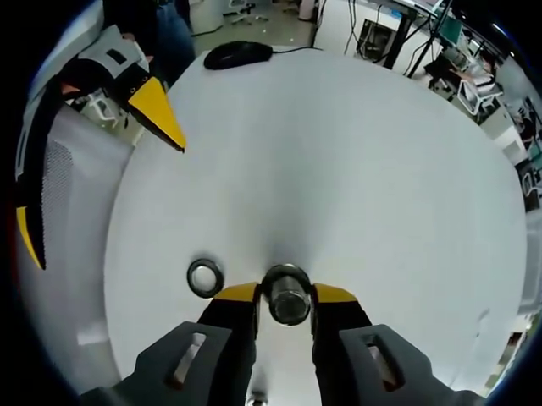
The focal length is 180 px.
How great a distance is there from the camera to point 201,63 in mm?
225

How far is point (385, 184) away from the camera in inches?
6.16

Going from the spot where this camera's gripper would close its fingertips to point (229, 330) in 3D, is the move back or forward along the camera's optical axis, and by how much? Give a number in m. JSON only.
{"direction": "back", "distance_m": 0.071}

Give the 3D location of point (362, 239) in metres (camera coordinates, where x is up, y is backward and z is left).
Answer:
(-0.029, -0.143, -0.073)

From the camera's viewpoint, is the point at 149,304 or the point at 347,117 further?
the point at 347,117

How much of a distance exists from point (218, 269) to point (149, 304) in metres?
0.096

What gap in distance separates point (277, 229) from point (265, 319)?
78 millimetres

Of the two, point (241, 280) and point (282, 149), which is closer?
point (241, 280)

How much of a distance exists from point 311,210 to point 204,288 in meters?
0.116

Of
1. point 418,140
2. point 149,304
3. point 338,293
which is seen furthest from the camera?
point 418,140

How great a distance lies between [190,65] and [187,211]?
28.8cm

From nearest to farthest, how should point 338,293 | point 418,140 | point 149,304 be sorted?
point 338,293, point 149,304, point 418,140

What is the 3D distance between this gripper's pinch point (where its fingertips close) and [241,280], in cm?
3.6

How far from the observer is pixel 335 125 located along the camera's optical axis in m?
0.176

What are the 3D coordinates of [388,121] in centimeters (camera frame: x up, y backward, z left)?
(11.0, -18.0, -14.1)

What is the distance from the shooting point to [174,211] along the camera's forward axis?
0.503 feet

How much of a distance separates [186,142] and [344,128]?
176 millimetres

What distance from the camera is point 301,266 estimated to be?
139 millimetres

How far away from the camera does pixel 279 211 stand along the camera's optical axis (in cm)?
15.1

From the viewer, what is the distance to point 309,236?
0.477ft

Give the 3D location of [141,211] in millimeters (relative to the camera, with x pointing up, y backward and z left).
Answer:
(-6, -154, 149)

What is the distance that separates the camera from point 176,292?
13.3 cm

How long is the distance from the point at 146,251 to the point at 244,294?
0.429 ft

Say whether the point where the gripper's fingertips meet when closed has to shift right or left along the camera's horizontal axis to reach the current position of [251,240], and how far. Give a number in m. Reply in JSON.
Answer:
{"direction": "left", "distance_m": 0.026}

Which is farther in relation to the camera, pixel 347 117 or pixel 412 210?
pixel 347 117

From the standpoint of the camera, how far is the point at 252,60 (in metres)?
0.208

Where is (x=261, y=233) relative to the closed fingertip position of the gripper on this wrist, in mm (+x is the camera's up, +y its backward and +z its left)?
(40, -21, 18)
